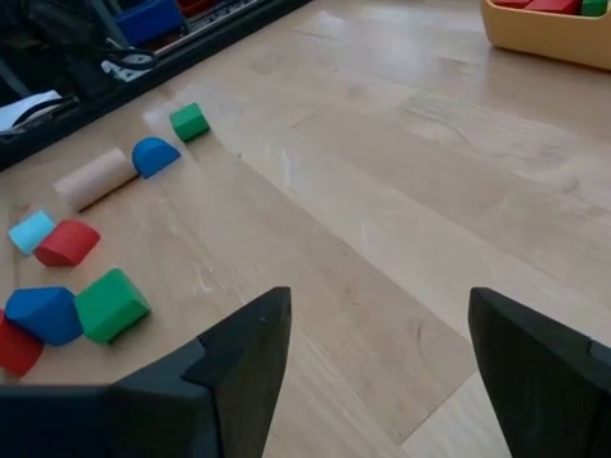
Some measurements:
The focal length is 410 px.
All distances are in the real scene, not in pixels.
- How far is the point at (455, 145) to the point at (354, 300)? A rough figure will do.
- The estimated distance from the point at (354, 300) to the point at (455, 145) is 13 centimetres.
- dist the point at (469, 146) to the point at (423, 149)? A rough figure will do.
- The direct distance between the point at (469, 146) and the point at (423, 149) works out to 3 centimetres.
- Between the point at (446, 64) and the point at (1, 61), what's the distance? A rough figure will do.
- The vector from the point at (446, 64) to the point at (1, 61) has a length of 250 centimetres.
- The point at (354, 300) — depth? A rough figure will do.
- Seen from the camera, the point at (354, 300) lies at a depth of 20 centimetres.
